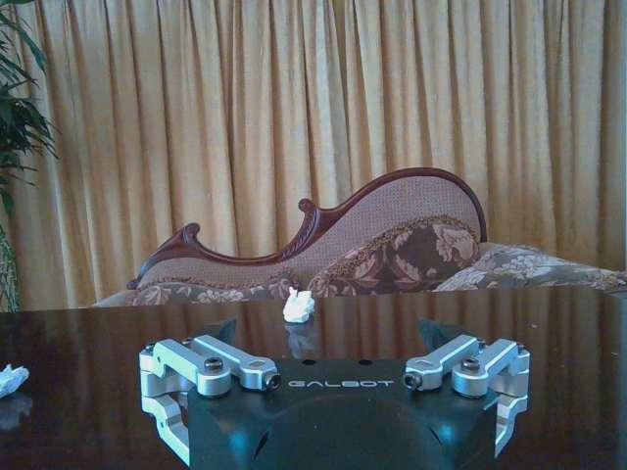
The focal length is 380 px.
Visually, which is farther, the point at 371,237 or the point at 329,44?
the point at 329,44

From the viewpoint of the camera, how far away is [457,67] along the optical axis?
2.23m

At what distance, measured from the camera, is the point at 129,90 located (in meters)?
2.33

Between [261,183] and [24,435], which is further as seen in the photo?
[261,183]

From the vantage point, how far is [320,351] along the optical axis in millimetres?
409

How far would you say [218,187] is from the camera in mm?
2347

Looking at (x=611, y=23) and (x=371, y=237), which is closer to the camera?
(x=371, y=237)

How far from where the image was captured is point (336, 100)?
226.3 centimetres

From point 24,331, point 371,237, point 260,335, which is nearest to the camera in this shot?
point 260,335

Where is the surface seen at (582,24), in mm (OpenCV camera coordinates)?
(1555, -1213, 2175)

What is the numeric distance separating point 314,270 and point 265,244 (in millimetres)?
727

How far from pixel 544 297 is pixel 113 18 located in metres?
2.72

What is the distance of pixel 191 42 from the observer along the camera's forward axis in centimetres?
229.6

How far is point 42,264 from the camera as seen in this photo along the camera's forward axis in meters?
2.47

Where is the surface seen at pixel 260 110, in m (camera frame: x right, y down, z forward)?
(-0.298, -0.769, 2.311)

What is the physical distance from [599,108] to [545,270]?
167.2cm

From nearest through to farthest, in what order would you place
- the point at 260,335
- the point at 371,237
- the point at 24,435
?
the point at 24,435 → the point at 260,335 → the point at 371,237

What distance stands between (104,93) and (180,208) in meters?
0.84

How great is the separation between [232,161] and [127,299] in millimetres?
1032

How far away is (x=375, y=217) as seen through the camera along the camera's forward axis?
5.678 ft

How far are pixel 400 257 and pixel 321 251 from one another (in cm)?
40.3

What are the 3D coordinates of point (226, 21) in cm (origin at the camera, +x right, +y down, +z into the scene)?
(-49.2, -129.0, 226.9)

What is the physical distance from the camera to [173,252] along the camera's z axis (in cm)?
185.1
